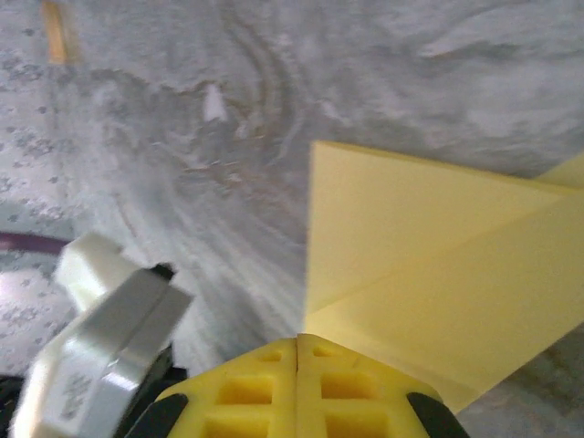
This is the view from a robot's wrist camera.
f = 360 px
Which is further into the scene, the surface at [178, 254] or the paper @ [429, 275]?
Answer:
the surface at [178, 254]
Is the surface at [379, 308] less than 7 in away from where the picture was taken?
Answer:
yes
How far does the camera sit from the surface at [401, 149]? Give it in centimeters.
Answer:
9.7 cm
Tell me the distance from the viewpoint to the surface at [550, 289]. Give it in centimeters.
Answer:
7.3 cm
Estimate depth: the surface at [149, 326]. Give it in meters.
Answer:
0.109 m
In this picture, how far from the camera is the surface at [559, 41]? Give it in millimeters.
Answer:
67 mm
